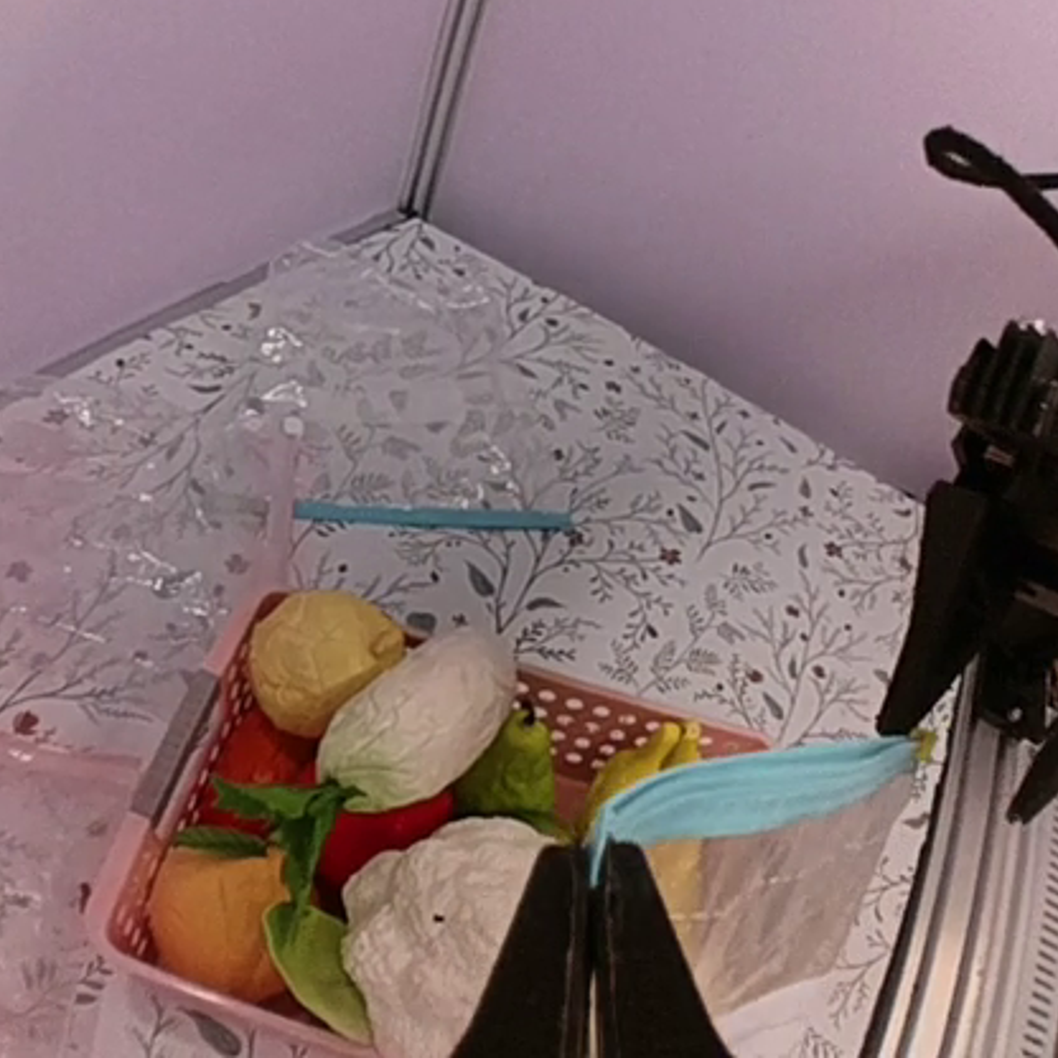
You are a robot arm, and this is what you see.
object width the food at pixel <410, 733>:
52mm
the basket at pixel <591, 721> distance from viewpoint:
443mm
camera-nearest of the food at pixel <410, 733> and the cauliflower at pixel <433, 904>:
the cauliflower
